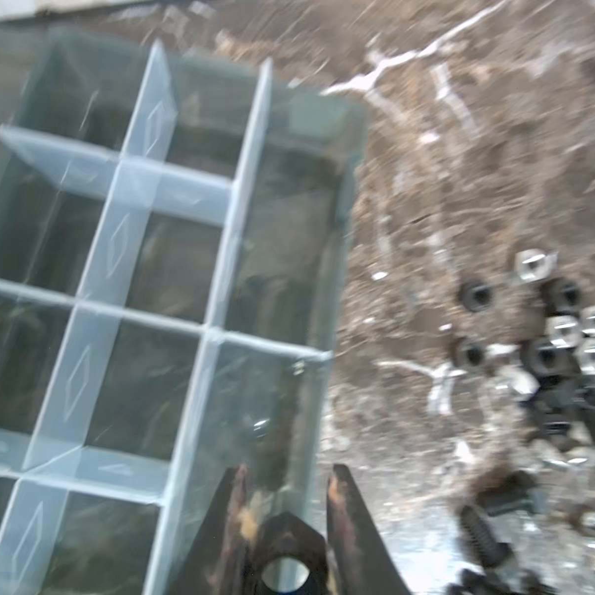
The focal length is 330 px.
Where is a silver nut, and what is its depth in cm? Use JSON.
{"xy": [564, 331], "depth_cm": 23.6}
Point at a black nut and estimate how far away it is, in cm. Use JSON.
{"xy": [561, 294], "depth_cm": 23.8}
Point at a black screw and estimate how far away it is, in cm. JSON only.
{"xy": [518, 494], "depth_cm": 20.1}
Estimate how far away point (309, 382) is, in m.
0.216
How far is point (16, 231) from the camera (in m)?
0.218
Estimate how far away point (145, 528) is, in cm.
19.1
